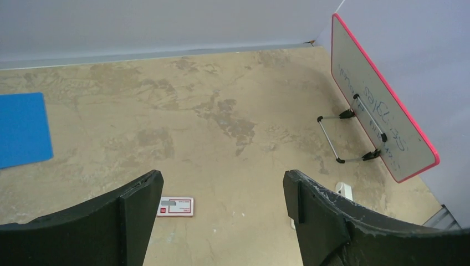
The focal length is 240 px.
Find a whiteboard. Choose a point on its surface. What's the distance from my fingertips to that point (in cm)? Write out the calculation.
Where the fingertips would meet: pixel (226, 175), depth ≈ 14.8 cm
Whiteboard: pixel (408, 152), depth ≈ 52.3 cm
Forward = object depth − fingertip depth = 52.3 − 14.8 = 37.5 cm
Right of the fingertips ≈ 38.5 cm
Down from the fingertips ≈ 1.4 cm
Total distance = √(forward² + right² + down²) = √(37.5² + 38.5² + 1.4²) = 53.8 cm
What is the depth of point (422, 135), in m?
0.440
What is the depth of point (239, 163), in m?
0.577
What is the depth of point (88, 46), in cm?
57.8
